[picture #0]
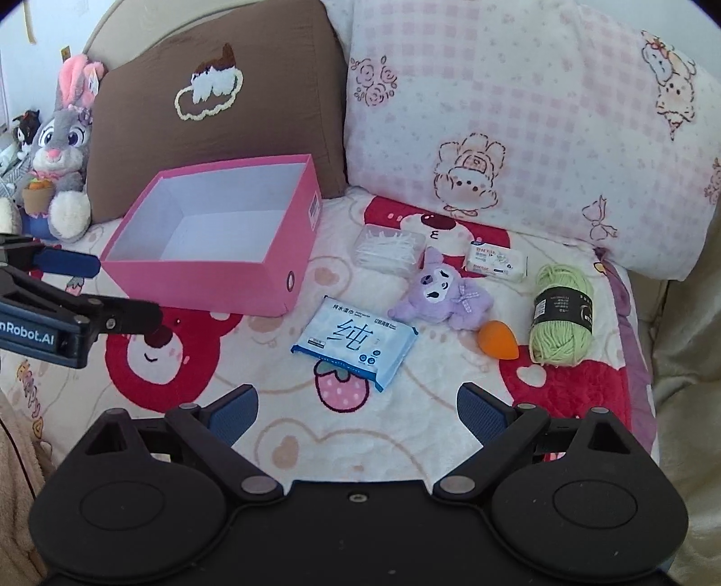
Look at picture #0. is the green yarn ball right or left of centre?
right

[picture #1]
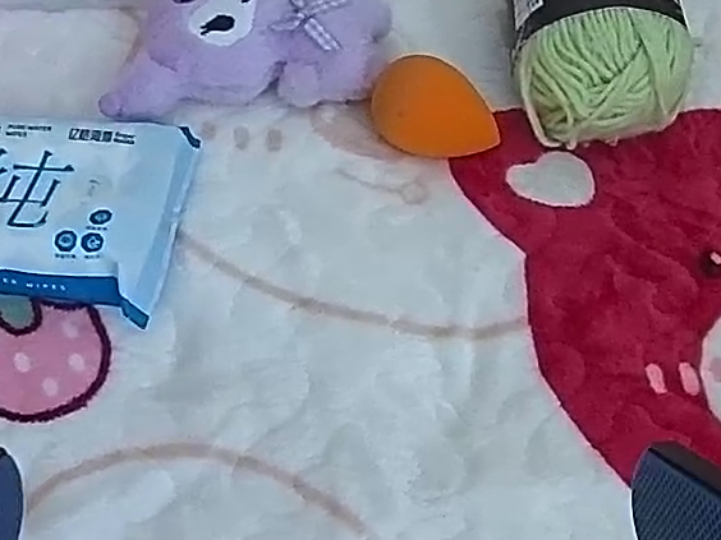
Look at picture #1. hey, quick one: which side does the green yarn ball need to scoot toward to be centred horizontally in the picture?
left

